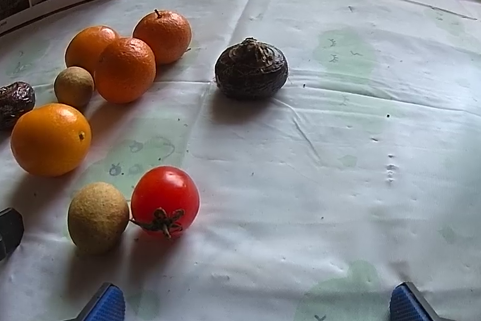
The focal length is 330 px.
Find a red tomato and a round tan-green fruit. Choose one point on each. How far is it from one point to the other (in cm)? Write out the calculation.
Red tomato: pixel (164, 201), depth ~ 11.4 cm
Round tan-green fruit: pixel (99, 213), depth ~ 11.3 cm
Gap in the image plane ~ 2.6 cm
Depth gap = 11.4 - 11.3 = 0.1 cm
Total distance = sqrt(gap in the image plane**2 + depth gap**2) = sqrt(2.6**2 + 0.1**2) = 2.6 cm
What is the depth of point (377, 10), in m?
0.250
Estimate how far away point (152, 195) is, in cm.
11.5
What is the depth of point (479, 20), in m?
0.265
